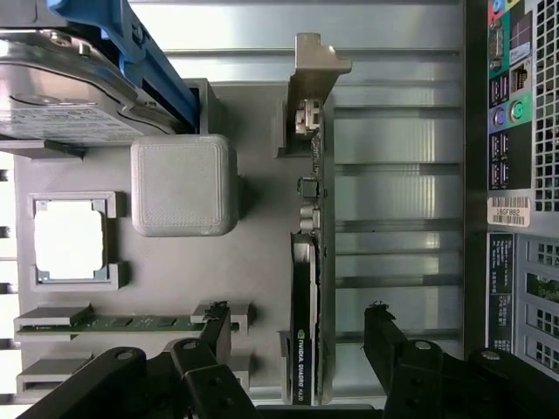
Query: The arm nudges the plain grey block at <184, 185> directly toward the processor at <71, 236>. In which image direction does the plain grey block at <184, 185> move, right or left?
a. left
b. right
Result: a. left
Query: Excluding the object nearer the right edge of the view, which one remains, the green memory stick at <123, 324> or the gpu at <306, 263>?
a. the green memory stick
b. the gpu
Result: a. the green memory stick
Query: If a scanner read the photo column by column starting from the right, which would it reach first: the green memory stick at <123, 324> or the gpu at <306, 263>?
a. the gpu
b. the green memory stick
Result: a. the gpu
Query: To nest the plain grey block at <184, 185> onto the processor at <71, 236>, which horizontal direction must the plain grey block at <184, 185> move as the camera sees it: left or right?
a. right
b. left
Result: b. left
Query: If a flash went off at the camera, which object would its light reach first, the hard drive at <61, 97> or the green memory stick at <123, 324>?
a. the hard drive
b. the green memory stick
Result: a. the hard drive
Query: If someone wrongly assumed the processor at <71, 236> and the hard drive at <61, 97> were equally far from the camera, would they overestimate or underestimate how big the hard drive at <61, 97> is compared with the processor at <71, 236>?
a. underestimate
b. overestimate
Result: b. overestimate
